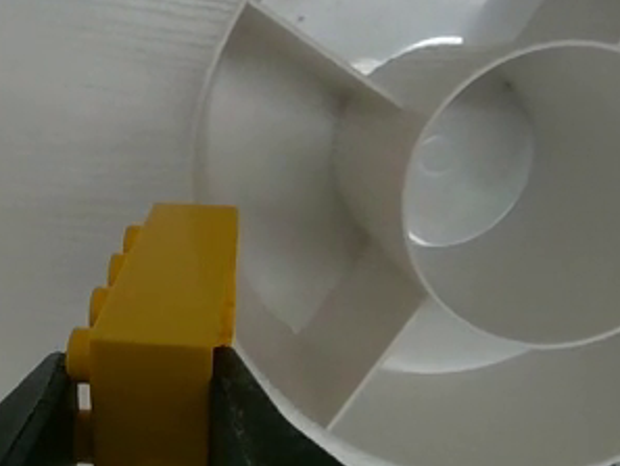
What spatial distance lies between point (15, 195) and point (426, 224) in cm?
13.7

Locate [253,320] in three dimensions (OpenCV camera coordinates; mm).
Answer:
(-16, 25, 234)

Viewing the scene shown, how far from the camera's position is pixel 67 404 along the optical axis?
0.390 feet

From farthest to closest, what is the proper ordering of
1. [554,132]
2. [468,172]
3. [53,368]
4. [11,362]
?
[11,362]
[468,172]
[554,132]
[53,368]

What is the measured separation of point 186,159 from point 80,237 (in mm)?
46

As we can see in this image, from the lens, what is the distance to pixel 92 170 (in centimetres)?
27.5

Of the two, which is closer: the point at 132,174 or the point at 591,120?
the point at 591,120

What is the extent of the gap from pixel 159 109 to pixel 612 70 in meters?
0.148

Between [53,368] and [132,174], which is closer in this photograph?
[53,368]

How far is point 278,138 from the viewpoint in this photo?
9.82 inches

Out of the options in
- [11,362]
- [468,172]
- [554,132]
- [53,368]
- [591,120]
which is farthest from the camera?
[11,362]

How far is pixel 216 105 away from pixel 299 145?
31 mm

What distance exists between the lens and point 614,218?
20.4 centimetres

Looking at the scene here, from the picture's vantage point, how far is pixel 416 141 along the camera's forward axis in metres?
0.167

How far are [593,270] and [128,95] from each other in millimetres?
153

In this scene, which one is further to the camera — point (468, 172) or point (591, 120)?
point (468, 172)

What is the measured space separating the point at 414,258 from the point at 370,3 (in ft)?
0.368

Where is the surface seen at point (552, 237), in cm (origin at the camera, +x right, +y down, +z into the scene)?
(6.2, 0.1, 23.0)

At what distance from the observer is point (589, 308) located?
189 millimetres

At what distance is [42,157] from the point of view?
27.2cm

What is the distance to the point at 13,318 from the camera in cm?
28.1

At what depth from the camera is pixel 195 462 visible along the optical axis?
13.3 centimetres

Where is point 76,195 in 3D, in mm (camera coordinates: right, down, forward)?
(-80, -13, 276)
